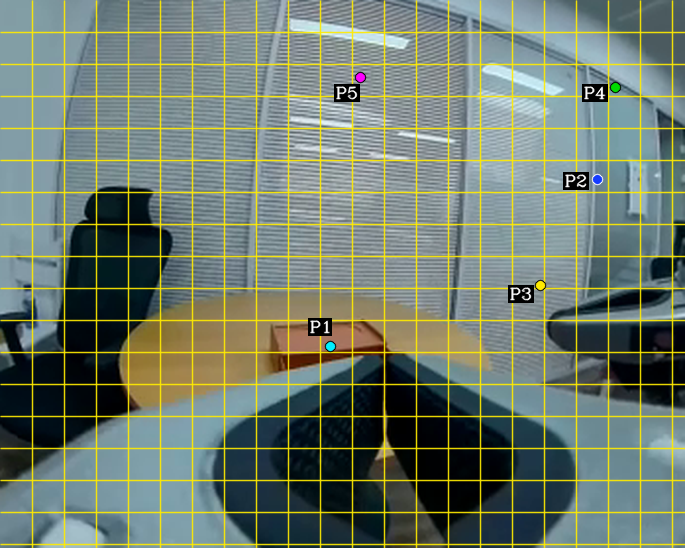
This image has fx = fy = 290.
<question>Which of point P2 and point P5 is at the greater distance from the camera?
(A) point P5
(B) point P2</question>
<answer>(B) point P2</answer>
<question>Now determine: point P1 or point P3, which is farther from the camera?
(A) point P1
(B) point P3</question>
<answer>(B) point P3</answer>
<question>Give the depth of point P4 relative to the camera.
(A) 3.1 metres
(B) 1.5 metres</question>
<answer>(B) 1.5 metres</answer>
